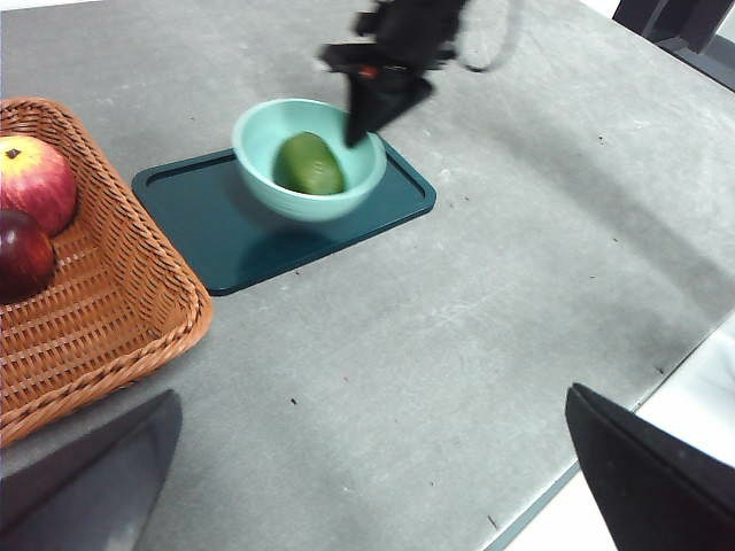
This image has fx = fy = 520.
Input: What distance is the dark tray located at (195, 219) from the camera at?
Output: ~47.4 cm.
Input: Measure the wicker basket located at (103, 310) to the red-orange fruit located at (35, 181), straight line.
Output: ~10.5 cm.
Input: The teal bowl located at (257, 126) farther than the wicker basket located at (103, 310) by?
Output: ~7.2 cm.
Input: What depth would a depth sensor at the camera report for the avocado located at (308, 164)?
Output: ~45.6 cm.
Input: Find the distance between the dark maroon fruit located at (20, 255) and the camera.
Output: ~35.3 cm.
